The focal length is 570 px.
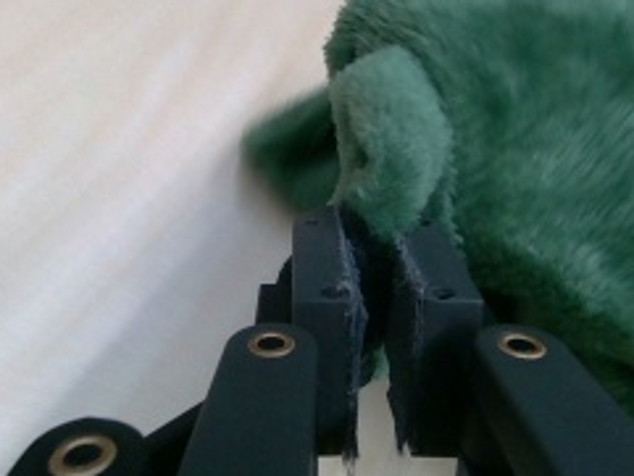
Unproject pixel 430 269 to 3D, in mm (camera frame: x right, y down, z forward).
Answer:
(16, 5, 83)

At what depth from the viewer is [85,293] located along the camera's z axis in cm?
16.7

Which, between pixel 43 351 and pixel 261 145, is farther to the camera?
pixel 261 145

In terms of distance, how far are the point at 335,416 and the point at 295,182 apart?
132mm

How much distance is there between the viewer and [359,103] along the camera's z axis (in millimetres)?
95

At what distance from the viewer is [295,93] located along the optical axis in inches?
9.27

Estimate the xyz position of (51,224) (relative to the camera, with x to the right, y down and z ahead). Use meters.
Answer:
(-0.083, -0.004, 0.177)

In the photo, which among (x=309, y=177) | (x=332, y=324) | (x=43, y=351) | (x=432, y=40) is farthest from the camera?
(x=309, y=177)

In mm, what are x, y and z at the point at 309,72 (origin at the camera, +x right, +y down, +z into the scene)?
(-4, -72, 245)

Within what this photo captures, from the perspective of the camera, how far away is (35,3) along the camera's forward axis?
0.230 m

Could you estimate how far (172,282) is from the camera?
0.176 meters

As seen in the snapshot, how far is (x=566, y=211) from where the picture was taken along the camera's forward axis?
99 millimetres

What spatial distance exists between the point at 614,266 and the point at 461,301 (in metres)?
0.037

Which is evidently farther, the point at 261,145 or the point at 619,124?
the point at 261,145

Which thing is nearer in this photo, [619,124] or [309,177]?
[619,124]

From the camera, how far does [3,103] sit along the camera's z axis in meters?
0.198

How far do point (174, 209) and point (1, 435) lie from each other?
0.271ft

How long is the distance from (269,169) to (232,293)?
2.06 inches

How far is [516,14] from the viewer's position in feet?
0.341

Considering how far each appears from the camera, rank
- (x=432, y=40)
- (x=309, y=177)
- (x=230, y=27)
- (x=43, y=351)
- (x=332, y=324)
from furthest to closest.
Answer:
1. (x=230, y=27)
2. (x=309, y=177)
3. (x=43, y=351)
4. (x=432, y=40)
5. (x=332, y=324)

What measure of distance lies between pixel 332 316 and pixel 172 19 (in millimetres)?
207

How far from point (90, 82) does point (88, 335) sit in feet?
0.339

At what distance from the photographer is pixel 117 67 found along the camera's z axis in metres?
0.221
